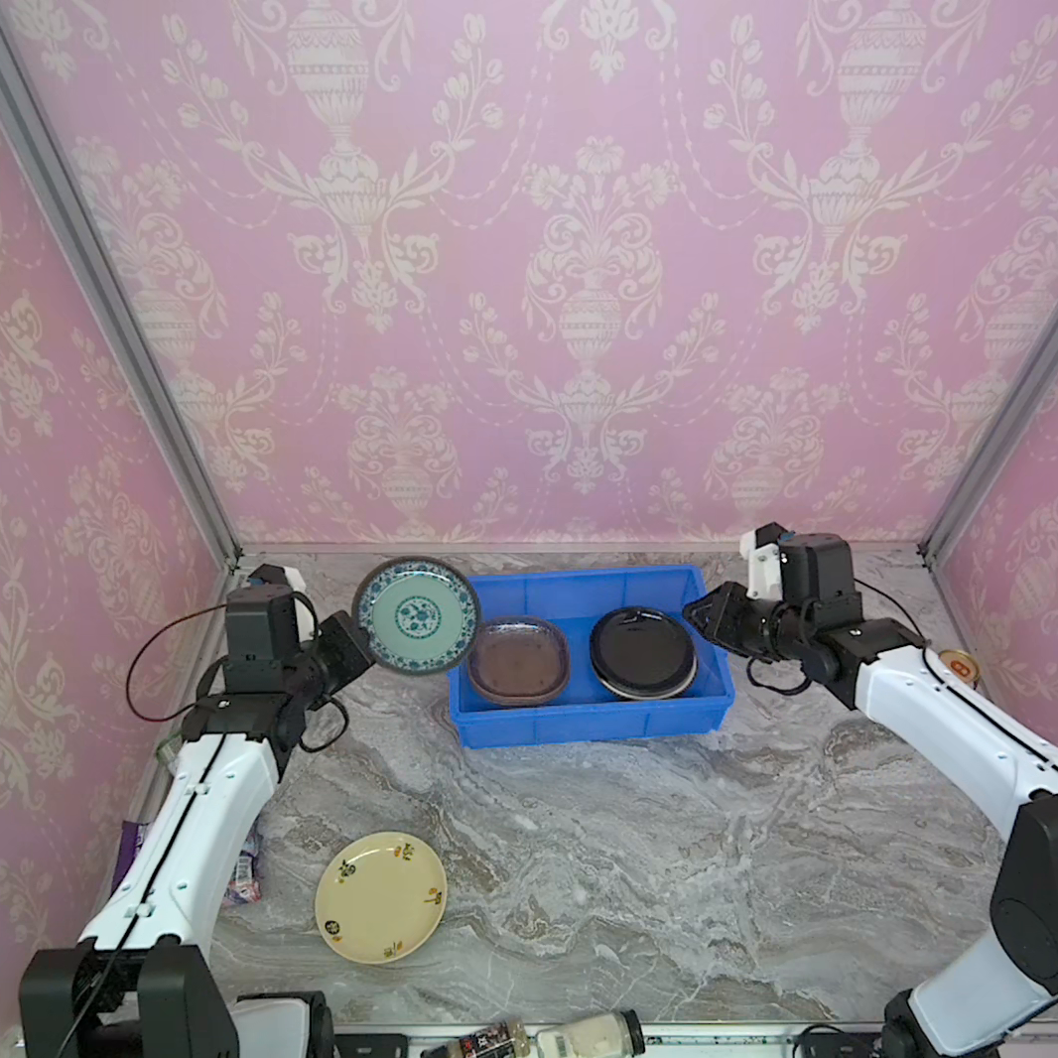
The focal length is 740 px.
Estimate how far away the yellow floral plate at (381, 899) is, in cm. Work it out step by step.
Edges: (381, 831), (381, 967)
Real size ≈ 15.3 cm
Size in the image = 967 − 831 = 136 px
Distance = focal length × real size / size in the image = 740 × 15.3 / 136 = 83.2 cm
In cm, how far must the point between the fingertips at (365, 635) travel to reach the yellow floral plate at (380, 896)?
30.9
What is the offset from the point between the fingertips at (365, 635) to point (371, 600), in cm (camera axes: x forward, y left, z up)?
2.1, -0.2, 4.1
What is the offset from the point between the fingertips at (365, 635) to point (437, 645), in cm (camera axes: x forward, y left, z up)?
1.5, -8.0, -1.2
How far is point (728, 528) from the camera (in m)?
1.254
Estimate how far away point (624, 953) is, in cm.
83.5
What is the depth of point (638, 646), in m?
1.060
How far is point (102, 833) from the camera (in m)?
0.937
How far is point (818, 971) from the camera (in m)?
0.823
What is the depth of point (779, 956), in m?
0.829
